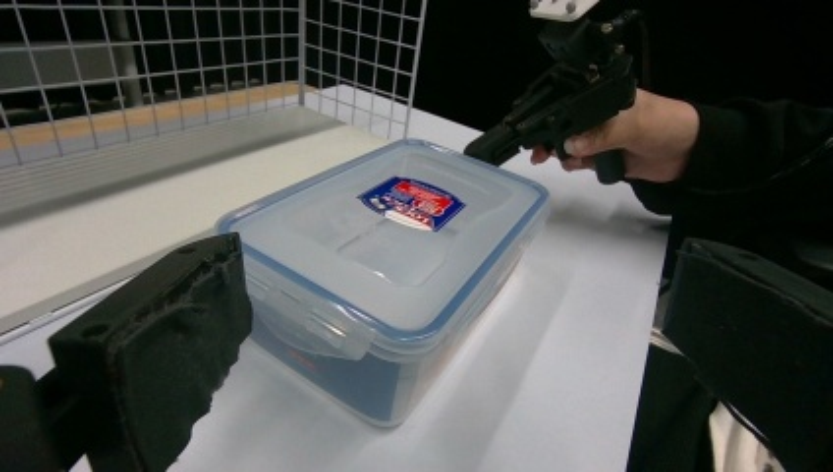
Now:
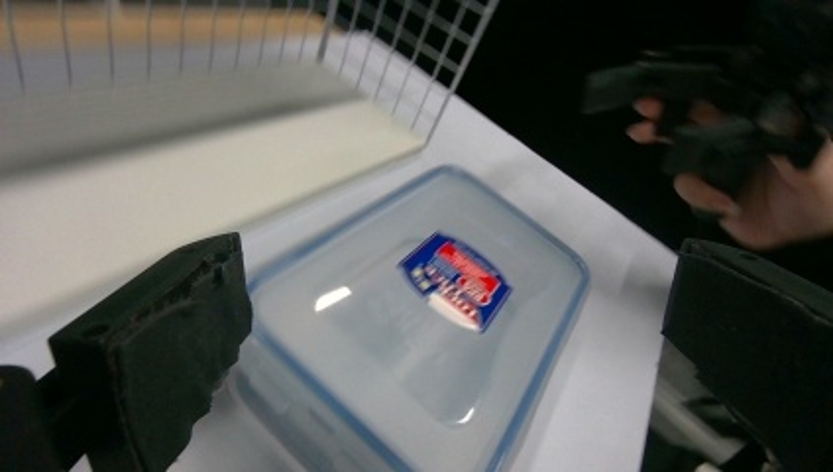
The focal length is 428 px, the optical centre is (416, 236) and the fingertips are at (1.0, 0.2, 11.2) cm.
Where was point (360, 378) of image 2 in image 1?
[322, 262]
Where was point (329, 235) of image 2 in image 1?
[297, 187]
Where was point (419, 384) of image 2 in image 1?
[377, 264]
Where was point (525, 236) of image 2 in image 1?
[481, 174]
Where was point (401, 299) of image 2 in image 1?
[360, 216]
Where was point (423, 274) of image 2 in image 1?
[379, 200]
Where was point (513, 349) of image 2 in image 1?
[468, 241]
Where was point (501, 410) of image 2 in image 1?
[457, 277]
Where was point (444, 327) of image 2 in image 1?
[400, 229]
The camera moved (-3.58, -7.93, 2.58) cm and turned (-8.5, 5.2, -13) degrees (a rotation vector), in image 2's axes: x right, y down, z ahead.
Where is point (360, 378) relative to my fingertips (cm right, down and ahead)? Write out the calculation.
In image 1: (322, 262)
Lens distortion: small
Corrected for the turn = (322, 262) rotated by (8.5, -5.2, 13) degrees = (284, 172)
Parallax in y = 172 - 378 = -206 px
Pixels from centre = 172 - 236 = -64 px
Depth = (focal length · move down - pixels from centre · move ahead) / parallax = (428 · (-7.93) - (-64) · 2.58) / (-206) = (-3394.04 - (-165.12)) / (-206) = -3228.92 / (-206) = 15.7 cm
Right of the camera = (x - centre x) · depth / focal length = (360 - 416) · 15.7 / 428 = -2.1 cm
Down from the camera = (y - centre y) · depth / focal length = (378 - 236) · 15.7 / 428 = 5.2 cm
Offset = (right, down, depth) - fingertips = (-2.1, 5.2, 15.7) - (1.0, 0.2, 11.2) = (-3.1, 5.0, 4.5) cm
Between the fingers? no
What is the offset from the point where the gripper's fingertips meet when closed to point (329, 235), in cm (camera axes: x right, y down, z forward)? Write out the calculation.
In image 1: (297, 187)
Lens distortion: small
Corrected for the turn = (297, 187) rotated by (8.5, -5.2, 13) degrees = (272, 87)
Parallax in y = 87 - 235 = -148 px
Pixels from centre = 87 - 236 = -149 px
Depth = (focal length · move down - pixels from centre · move ahead) / parallax = (428 · (-7.93) - (-149) · 2.58) / (-148) = (-3394.04 - (-384.42)) / (-148) = -3009.62 / (-148) = 20.3 cm
Right of the camera = (x - centre x) · depth / focal length = (329 - 416) · 20.3 / 428 = -4.1 cm
Down from the camera = (y - centre y) · depth / focal length = (235 - 236) · 20.3 / 428 = 0.0 cm
Offset = (right, down, depth) - fingertips = (-4.1, 0.0, 20.3) - (1.0, 0.2, 11.2) = (-5.1, -0.2, 9.1) cm
Between the fingers? no
